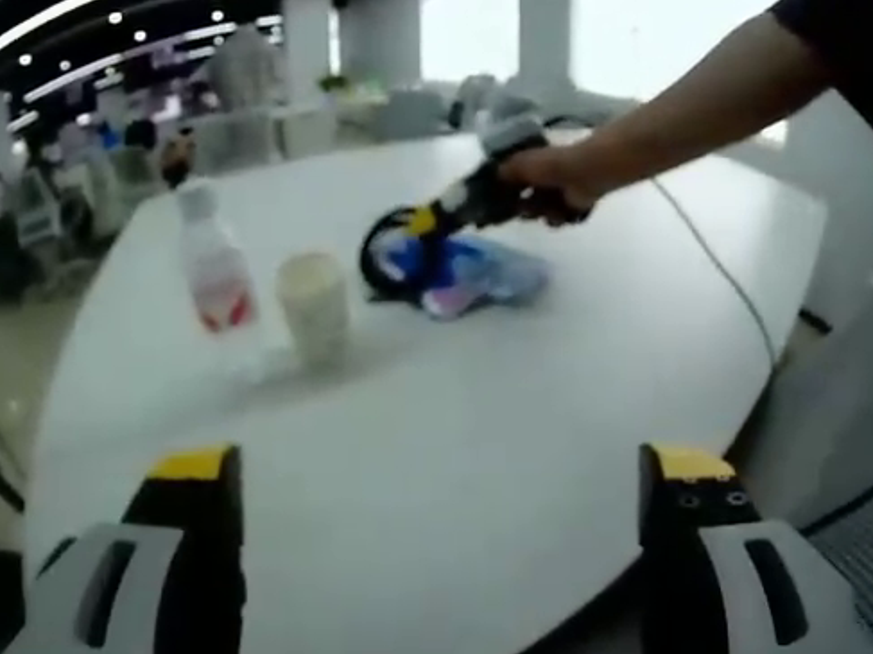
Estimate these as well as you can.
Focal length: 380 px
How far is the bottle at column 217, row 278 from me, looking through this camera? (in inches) The bottle at column 217, row 278 sits about 9.8 inches away.
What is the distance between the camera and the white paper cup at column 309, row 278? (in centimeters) It's about 30.2 centimeters away.
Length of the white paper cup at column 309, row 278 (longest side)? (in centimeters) I'd say 9.9 centimeters.
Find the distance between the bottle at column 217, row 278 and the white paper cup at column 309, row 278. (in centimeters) Around 7.8 centimeters.
